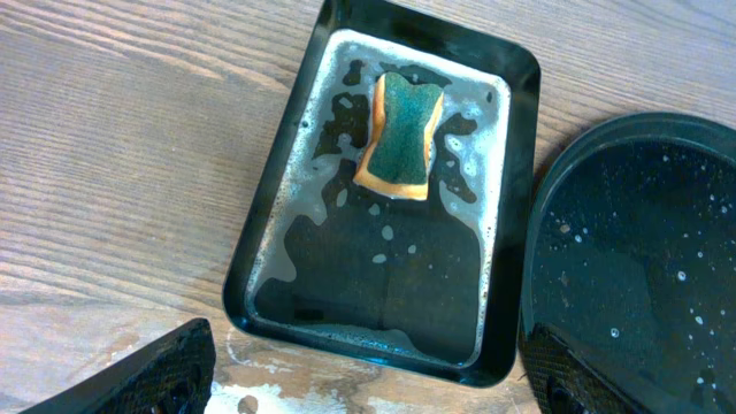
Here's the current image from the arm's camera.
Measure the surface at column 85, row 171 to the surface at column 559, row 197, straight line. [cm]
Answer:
36.6cm
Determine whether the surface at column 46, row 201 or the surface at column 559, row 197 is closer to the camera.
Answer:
the surface at column 46, row 201
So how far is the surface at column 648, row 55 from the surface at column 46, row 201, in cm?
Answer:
55.9cm
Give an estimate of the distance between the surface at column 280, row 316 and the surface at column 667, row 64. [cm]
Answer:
46.6cm
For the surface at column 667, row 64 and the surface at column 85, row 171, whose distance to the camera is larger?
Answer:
the surface at column 667, row 64
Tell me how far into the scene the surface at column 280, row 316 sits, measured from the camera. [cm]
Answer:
25.2cm
